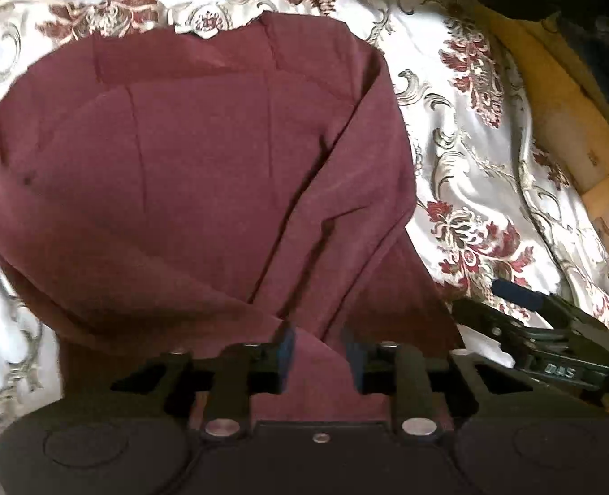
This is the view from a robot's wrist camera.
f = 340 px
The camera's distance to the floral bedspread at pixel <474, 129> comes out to 0.391 metres.
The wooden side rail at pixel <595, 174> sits 0.394 metres from the camera.
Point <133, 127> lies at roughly 0.252 metres from the camera.
